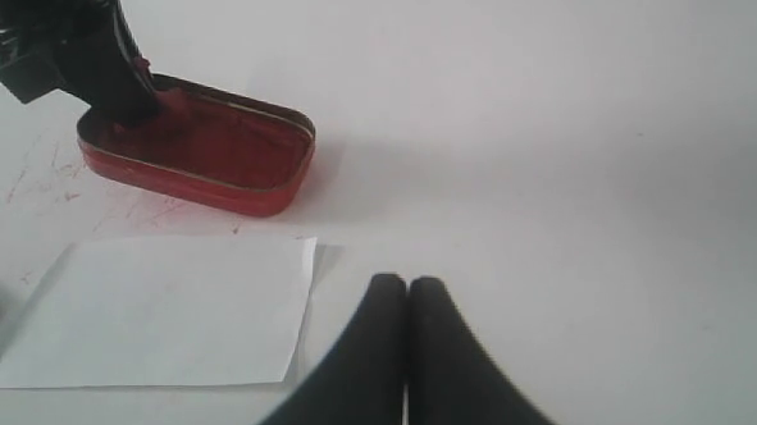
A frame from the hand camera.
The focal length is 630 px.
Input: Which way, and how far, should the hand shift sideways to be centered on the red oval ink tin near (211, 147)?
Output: left by 0.120m
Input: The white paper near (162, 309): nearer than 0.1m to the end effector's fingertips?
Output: no
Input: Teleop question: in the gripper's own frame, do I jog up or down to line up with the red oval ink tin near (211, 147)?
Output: down
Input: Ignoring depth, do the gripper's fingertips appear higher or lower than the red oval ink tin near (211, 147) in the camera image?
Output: lower
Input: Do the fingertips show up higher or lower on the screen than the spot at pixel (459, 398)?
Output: higher
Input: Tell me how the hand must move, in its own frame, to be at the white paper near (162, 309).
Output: left by 0.128m / down by 0.123m / forward by 0.187m
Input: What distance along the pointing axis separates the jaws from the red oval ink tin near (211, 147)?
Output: about 0.276m
